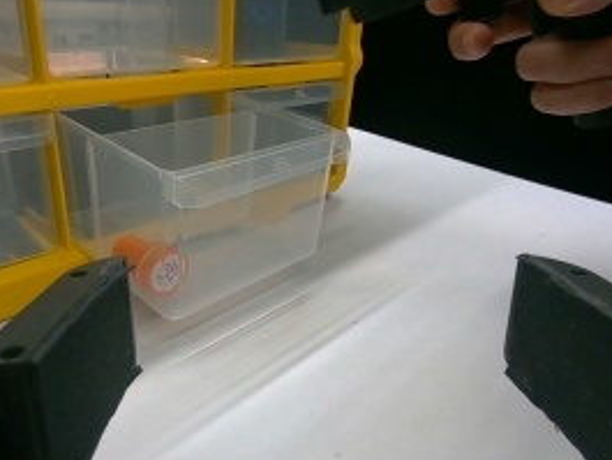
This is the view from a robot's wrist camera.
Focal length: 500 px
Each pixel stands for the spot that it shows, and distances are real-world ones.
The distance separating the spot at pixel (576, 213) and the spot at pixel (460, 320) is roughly 24.6 cm.
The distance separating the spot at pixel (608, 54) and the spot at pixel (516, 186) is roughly 34.6 cm.
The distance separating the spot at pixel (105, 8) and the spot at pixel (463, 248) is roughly 29.7 cm.
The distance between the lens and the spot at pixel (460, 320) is 31.2 cm.
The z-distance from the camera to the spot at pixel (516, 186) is 54.0 cm.
